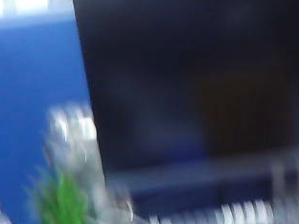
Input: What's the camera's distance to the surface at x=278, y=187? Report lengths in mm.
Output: 750 millimetres
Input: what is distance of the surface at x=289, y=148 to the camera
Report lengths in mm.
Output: 627 millimetres
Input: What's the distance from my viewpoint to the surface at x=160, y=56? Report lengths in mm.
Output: 583 millimetres
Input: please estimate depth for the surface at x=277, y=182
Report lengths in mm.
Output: 748 millimetres
